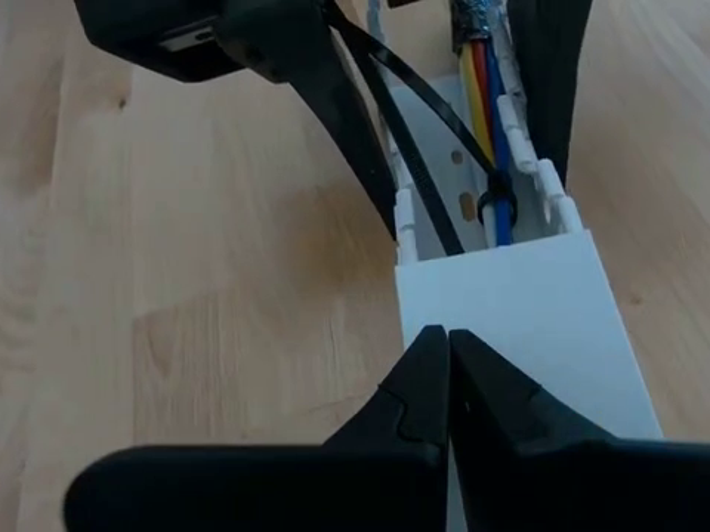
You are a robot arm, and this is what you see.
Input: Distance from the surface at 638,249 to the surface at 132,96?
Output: About 23.6 cm
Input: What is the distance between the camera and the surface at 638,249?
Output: About 13.3 cm
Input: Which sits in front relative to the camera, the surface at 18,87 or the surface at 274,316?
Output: The surface at 274,316
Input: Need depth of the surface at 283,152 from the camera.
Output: About 19.5 cm
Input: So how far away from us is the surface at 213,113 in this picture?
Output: About 21.9 cm
